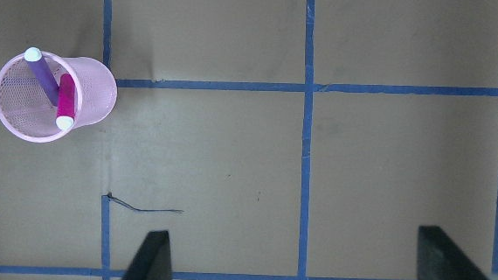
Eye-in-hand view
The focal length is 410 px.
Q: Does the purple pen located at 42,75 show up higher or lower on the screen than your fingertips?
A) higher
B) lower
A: A)
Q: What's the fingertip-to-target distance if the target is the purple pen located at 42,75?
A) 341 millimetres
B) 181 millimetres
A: A)
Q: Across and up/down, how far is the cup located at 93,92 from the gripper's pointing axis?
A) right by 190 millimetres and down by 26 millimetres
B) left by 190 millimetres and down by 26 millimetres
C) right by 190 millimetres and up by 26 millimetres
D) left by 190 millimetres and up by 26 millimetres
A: D)
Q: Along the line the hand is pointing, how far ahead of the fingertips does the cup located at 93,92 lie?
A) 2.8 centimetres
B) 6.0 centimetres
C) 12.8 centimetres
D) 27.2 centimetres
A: D)
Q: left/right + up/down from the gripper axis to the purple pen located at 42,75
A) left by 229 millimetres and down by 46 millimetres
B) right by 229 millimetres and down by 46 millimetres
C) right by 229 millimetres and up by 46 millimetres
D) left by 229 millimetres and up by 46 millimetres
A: D)
